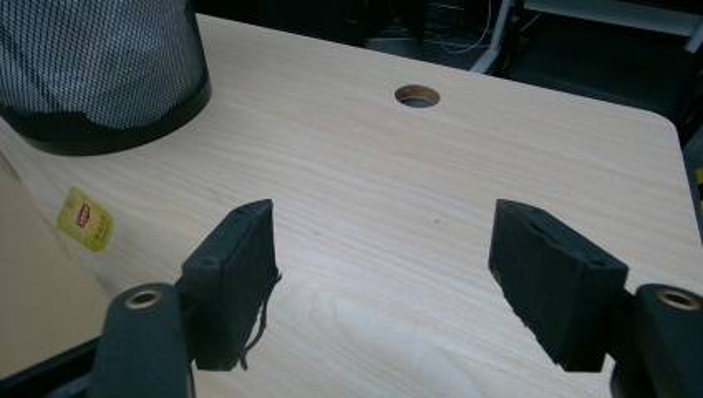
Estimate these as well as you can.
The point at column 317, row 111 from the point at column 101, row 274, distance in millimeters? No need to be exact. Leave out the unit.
236
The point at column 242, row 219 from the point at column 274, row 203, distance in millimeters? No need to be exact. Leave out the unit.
201
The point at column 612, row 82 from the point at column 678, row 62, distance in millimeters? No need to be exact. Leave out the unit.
234
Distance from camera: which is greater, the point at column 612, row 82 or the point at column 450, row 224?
point at column 612, row 82
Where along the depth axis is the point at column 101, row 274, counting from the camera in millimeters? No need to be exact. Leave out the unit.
239
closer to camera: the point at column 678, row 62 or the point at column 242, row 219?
point at column 242, row 219
